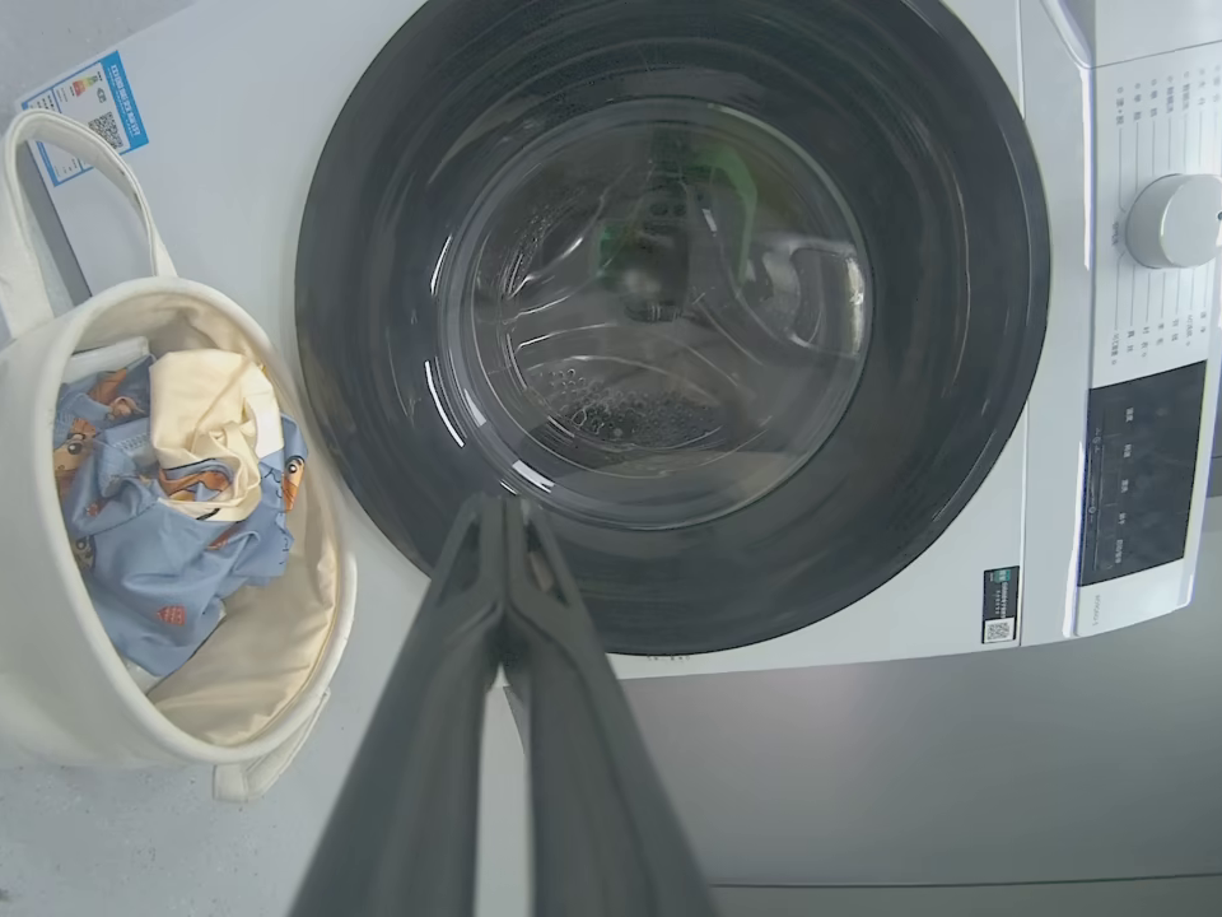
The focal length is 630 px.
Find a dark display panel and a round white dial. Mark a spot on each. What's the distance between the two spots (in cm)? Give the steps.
Dark display panel: pixel (1139, 470), depth ≈ 48.3 cm
Round white dial: pixel (1178, 219), depth ≈ 39.8 cm
Difference across the image ≈ 18.2 cm
Depth difference = 48.3 - 39.8 = 8.5 cm
Total distance = sqrt(difference across the image^2 + depth difference^2) = sqrt(18.2^2 + 8.5^2) = 20.1 cm
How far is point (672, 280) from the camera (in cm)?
46.7
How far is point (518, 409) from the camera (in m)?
0.518
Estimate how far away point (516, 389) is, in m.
0.513
